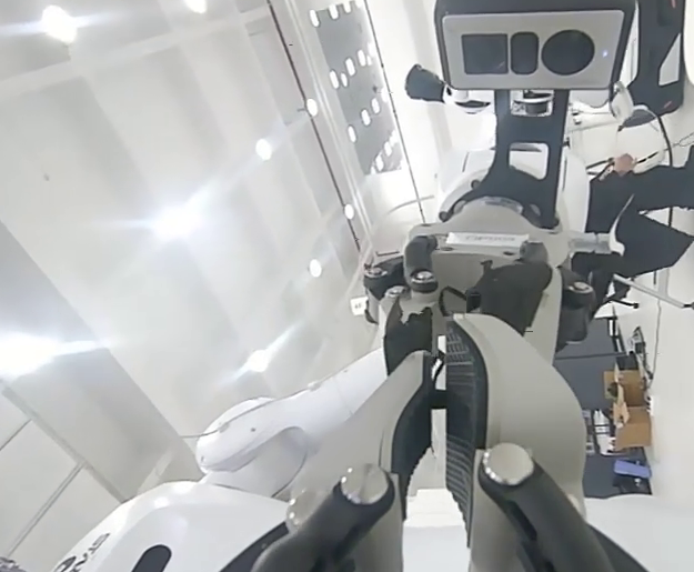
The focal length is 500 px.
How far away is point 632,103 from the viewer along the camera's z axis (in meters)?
2.565

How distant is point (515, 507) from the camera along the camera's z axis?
0.074 metres

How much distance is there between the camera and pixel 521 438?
88mm

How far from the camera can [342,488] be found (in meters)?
0.084

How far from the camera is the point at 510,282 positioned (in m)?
0.195

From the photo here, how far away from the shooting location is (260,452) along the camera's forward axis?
0.550m

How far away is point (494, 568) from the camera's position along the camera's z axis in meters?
0.082

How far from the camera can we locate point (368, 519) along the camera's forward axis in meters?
0.078

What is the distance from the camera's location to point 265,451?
0.549m
